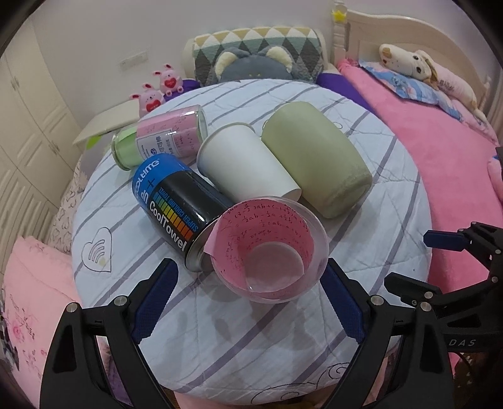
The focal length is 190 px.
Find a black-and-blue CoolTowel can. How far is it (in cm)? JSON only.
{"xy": [176, 204], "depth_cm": 13.7}
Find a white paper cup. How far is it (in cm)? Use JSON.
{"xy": [245, 160], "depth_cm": 15.7}
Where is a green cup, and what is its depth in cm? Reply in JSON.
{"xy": [314, 157], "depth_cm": 14.9}
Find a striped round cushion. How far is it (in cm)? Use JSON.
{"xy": [220, 330], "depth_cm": 13.6}
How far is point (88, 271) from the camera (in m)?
0.172
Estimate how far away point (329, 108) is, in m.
0.284
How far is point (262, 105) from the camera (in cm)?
30.6
